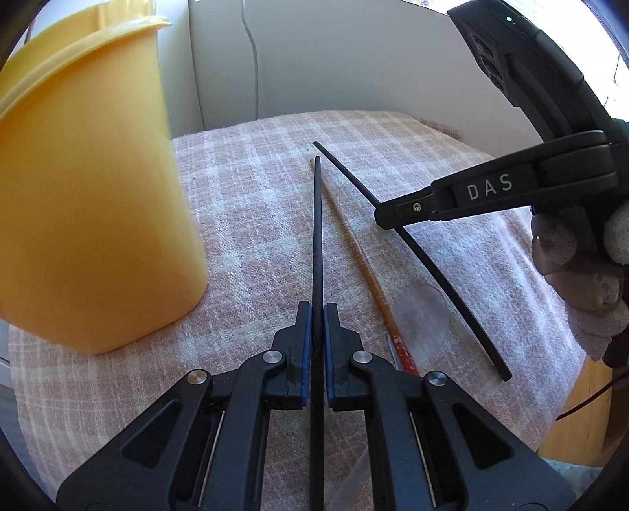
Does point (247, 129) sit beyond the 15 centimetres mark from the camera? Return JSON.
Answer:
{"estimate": true}
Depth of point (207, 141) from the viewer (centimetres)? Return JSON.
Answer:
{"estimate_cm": 25.3}
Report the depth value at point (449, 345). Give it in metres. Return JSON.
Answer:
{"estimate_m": 0.140}
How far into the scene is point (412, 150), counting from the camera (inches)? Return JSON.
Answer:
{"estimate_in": 10.8}
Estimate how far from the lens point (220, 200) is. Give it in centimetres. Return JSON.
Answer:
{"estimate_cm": 19.9}
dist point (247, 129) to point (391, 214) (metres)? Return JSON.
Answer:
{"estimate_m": 0.216}
